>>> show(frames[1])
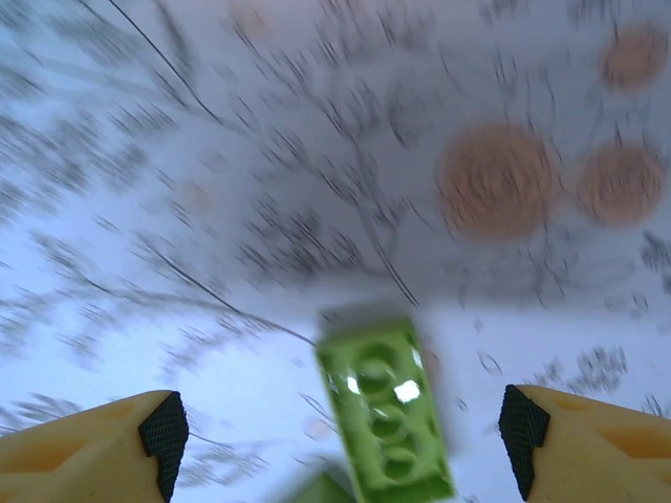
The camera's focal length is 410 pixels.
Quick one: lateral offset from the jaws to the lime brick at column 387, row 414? 15 mm right
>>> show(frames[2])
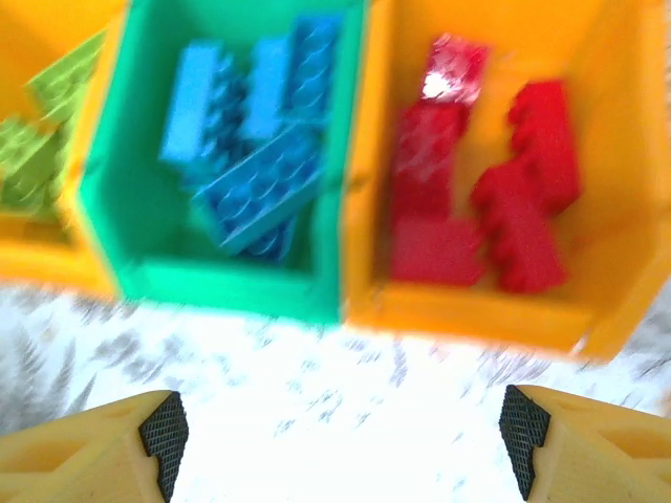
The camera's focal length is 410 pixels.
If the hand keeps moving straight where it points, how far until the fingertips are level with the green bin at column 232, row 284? 106 mm
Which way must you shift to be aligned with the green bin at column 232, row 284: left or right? left
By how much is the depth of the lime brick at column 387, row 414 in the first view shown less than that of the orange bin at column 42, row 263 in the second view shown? 90 mm
